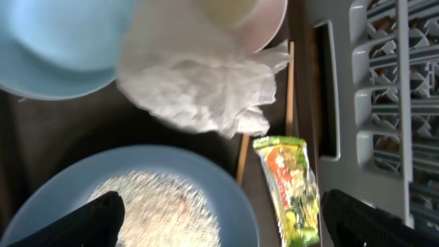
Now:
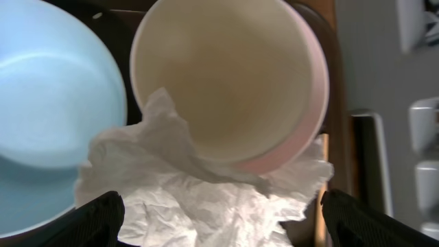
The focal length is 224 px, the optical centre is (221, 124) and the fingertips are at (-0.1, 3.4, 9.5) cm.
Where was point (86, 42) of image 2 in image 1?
out of view
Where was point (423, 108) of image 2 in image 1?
[359, 7]
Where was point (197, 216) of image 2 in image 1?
[197, 85]
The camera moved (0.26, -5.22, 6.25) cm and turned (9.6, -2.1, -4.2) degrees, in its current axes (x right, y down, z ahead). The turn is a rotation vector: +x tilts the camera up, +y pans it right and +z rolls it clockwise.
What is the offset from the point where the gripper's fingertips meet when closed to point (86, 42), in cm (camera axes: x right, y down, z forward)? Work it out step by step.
Same point in image 1: out of view, so can't triangulate
Estimated depth ≈ 13.5 cm
Right of the camera ≈ -8.3 cm
Down from the camera ≈ -5.0 cm
From the fingertips = (right, down, depth) − fingertips = (-8.3, -5.0, 13.5) − (-0.1, 3.4, 9.5) = (-8.2, -8.4, 4.0) cm
Between the fingers? no
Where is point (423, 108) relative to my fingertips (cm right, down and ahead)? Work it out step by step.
Same point in image 1: (359, 7)
Lens distortion: small
With the camera's turn undone = (359, 7) rotated by (-9.6, 2.1, 4.2) degrees = (368, 59)
Disparity in x = 368 − 423 = -55 px
Pixels from centre = 368 − 221 = 147 px
Depth = (focal length × move right − pixels from centre × move ahead) ÷ disparity = (224 × 0.26 − 147 × 6.25) ÷ (-55) = (58.24 − 918.75) ÷ (-55) = -860.51 ÷ (-55) = 15.6 cm
Right of the camera ≈ 14.3 cm
Down from the camera ≈ -1.1 cm
From the fingertips = (right, down, depth) − fingertips = (14.3, -1.1, 15.6) − (-0.1, 3.4, 9.5) = (14.4, -4.5, 6.1) cm
Between the fingers? no
